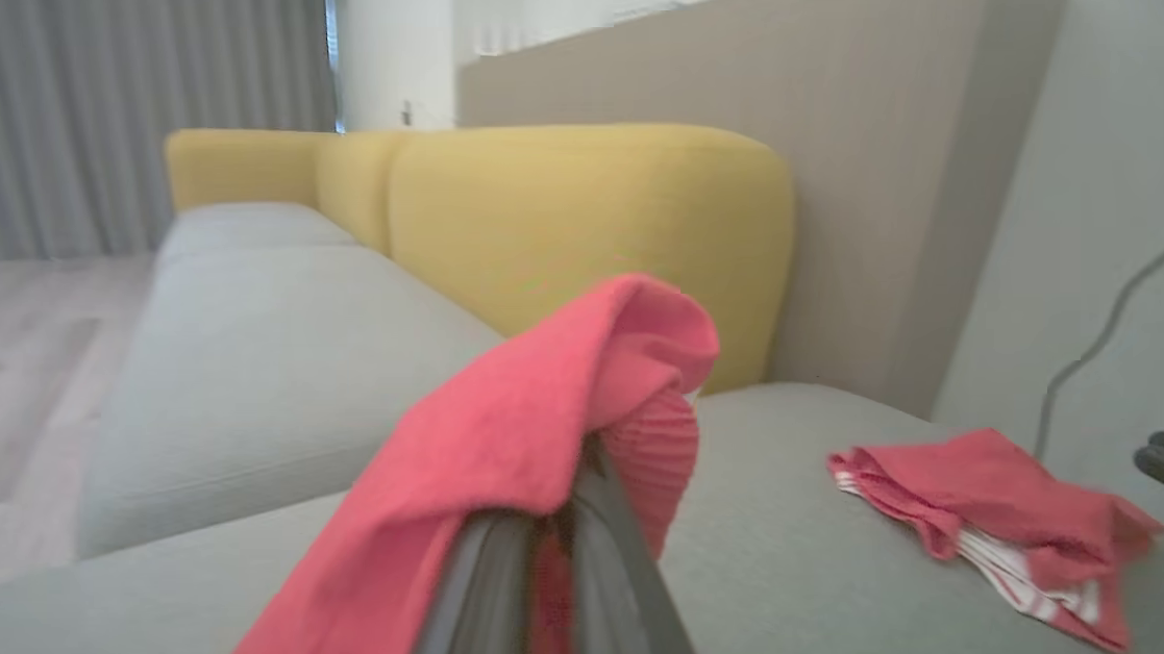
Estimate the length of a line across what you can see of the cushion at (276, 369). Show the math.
True size ≈ 54.1 cm
Opposite edges: (105, 415), (474, 318)
Apparent size = √((474 − 105)² + (415 − 318)²) = 382 px
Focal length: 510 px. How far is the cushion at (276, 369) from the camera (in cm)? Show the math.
Depth = focal length × true size ÷ apparent size = 510 × 54.1 ÷ 382 = 72.2 cm
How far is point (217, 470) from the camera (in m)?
0.495
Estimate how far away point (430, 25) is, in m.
1.835
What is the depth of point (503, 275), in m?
0.927
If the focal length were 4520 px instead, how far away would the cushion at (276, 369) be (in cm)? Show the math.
Depth = focal length × true size ÷ apparent size = 4520 × 54.1 ÷ 382 = 640.1 cm
